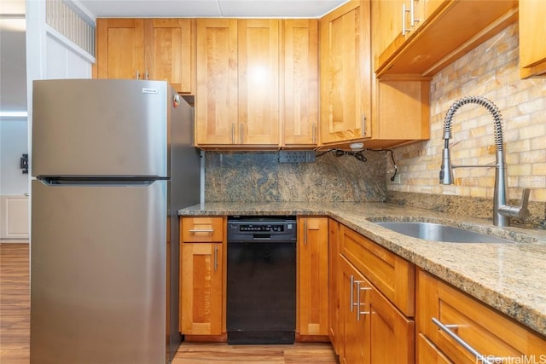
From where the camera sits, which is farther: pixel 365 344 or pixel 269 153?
pixel 269 153

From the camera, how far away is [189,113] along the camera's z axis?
202 cm

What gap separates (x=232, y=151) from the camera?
2369mm

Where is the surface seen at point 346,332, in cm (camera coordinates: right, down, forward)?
(38, 78, 140)

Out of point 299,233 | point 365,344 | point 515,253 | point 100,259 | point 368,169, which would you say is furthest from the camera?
point 368,169

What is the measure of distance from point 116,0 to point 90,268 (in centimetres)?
180

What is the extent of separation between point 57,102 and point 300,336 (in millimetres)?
2057

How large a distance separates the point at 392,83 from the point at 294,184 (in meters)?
1.08

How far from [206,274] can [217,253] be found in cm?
15

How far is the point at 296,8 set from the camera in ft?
6.56

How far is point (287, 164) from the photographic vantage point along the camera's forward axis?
2.40m

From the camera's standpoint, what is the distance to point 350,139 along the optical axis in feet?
6.19

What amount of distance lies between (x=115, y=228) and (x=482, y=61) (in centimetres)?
209

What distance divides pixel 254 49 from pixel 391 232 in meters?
1.71

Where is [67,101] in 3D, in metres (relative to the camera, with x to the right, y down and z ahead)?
(-1.15, -0.45, 1.53)

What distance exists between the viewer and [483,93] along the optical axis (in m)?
1.33

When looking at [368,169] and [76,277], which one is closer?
[76,277]

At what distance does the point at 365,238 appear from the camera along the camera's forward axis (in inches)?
44.8

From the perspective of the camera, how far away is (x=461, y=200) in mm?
1448

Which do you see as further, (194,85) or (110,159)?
(194,85)

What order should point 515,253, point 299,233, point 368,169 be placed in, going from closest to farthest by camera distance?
point 515,253
point 299,233
point 368,169

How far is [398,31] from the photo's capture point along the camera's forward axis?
140 cm

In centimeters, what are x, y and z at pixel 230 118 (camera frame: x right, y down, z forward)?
(-32, -49, 209)
